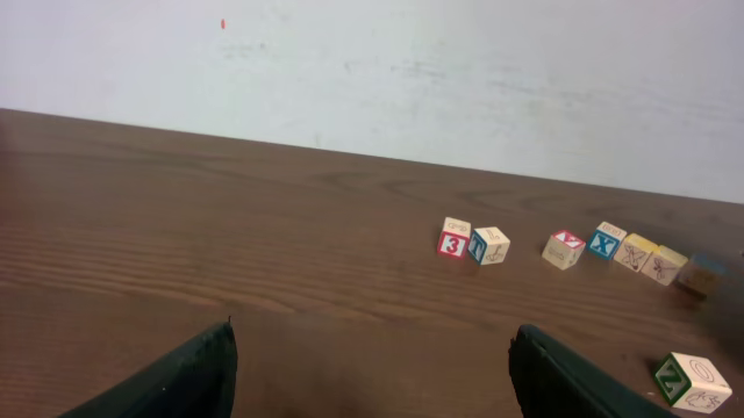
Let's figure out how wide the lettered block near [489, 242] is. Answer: 4.0cm
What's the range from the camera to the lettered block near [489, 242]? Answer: 39.4cm
